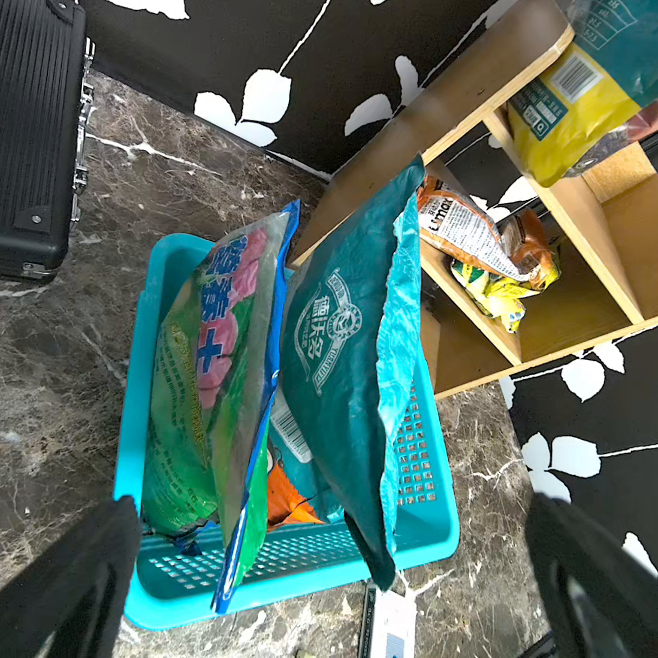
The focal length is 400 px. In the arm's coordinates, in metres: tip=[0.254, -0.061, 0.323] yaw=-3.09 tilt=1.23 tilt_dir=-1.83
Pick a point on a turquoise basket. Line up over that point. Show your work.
Turquoise basket: pixel (307, 559)
Where the gripper would land: (53, 579)
Error right in the image: about 0.166 m
Error up in the image: about 0.015 m
Image right, in the arm's axes = (cos(yaw), sin(yaw)) = (cos(-3.09), sin(-3.09)) = (-0.999, -0.052)
Image up, in the arm's axes = (-sin(yaw), cos(yaw)) = (0.052, -0.999)
Move = error right * image right + error up * image up = 0.166 * (-0.999, -0.052) + 0.015 * (0.052, -0.999) = (-0.165, -0.024) m
Target = tip + move = (0.254, -0.061) + (-0.165, -0.024) = (0.089, -0.085) m
Distance to move = sqrt((-0.165)^2 + (-0.024)^2) = 0.167 m
Already lined up (within 0.02 m)? 0.167 >= 0.02, so no
